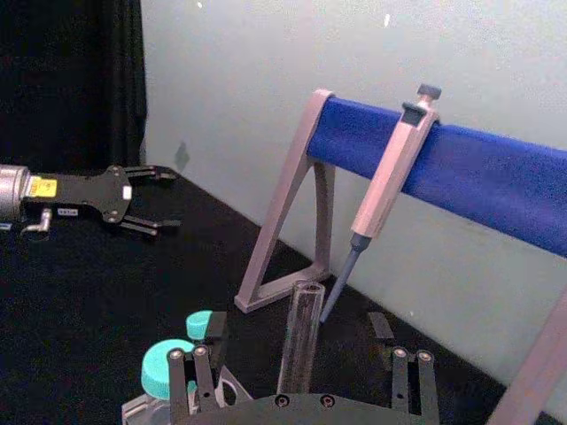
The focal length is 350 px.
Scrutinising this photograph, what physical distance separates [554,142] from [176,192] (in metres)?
0.650

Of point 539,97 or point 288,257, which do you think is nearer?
point 539,97

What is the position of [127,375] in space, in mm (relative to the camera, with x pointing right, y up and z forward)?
(-147, -156, 330)

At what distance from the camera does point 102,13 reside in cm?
83.3

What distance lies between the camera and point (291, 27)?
0.534 m

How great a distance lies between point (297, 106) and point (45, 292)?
430 mm

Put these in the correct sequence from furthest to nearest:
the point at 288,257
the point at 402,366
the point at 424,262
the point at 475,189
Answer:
the point at 288,257, the point at 424,262, the point at 475,189, the point at 402,366

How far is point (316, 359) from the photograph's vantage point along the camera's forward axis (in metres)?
0.386

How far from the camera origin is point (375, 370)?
15.11 inches

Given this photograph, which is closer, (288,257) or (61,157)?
(288,257)

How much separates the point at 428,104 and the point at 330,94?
0.123 metres

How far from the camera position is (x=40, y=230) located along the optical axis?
12.92 inches

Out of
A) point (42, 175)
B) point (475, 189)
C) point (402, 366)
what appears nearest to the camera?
point (402, 366)

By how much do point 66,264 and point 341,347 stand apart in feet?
1.247

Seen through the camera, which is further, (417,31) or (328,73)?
(328,73)

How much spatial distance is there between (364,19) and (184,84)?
469mm

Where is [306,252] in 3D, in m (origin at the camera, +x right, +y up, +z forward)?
(0.042, -0.068, 0.597)

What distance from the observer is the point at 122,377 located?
327 millimetres

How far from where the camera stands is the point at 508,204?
0.259m

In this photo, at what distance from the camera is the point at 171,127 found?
86.3 cm

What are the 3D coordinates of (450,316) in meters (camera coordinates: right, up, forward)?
(0.211, -0.129, 0.432)

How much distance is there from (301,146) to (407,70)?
0.534 ft

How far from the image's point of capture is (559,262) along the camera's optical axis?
0.345 metres
